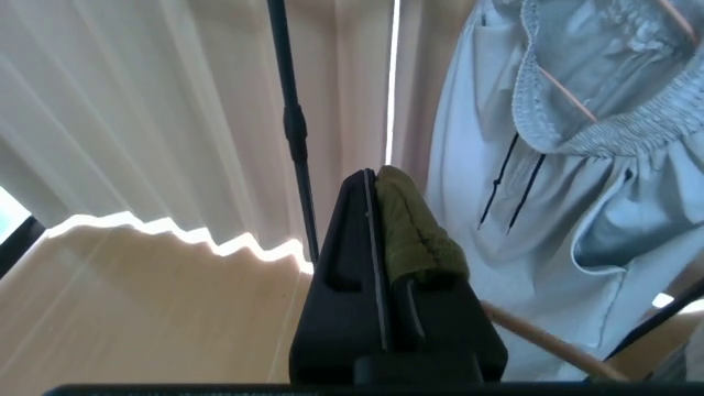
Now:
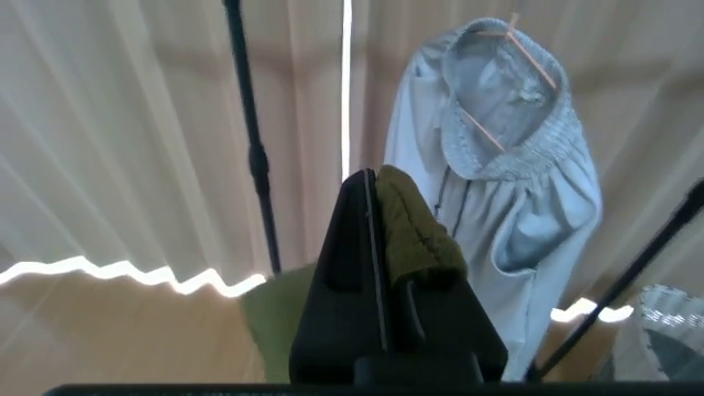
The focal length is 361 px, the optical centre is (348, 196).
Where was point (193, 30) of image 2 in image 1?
out of view
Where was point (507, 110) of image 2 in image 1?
[604, 66]
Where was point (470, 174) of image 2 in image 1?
[546, 146]
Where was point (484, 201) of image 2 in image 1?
[561, 180]
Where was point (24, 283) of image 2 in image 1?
[79, 234]
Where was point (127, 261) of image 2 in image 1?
[169, 218]
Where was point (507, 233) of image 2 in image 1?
[590, 222]
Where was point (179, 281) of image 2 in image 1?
[217, 243]
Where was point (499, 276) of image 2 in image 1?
[575, 272]
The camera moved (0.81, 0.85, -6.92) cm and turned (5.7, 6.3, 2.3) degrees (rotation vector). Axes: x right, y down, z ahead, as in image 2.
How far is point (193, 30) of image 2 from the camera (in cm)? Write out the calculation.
In image 1: out of view, so can't triangulate
Depth ~ 69.1 cm
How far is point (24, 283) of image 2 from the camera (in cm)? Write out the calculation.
In image 1: (79, 234)
Lens distortion: small
With the camera's turn undone = (79, 234) rotated by (-5.7, -6.3, -2.3) degrees = (8, 289)
Shift in x = 8 - 24 = -16 px
Pixels from centre = 8 - 348 = -340 px
Depth = (focal length * move right - pixels from centre * move ahead) / shift = (361 * 0.81 - (-340) * (-6.92)) / (-16) = (292.41 - 2352.8) / (-16) = -2060.39 / (-16) = 128.8 cm
